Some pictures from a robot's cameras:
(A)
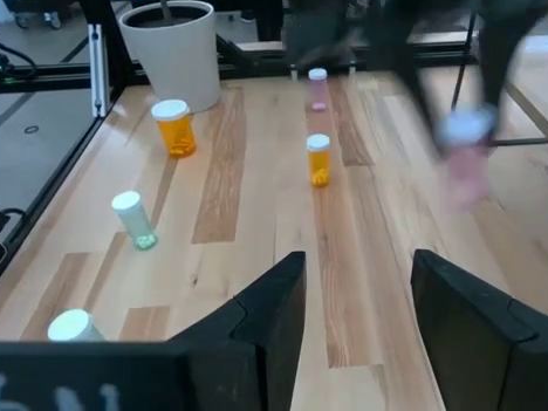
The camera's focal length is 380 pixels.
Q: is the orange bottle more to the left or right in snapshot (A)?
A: left
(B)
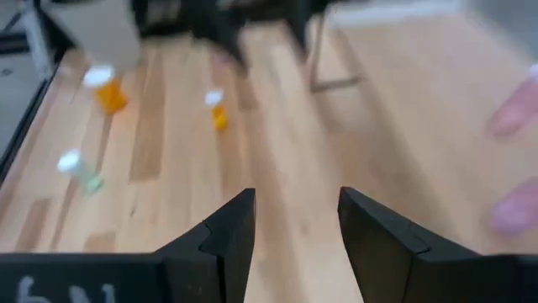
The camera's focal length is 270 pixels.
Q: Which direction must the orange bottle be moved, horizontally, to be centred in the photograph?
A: right
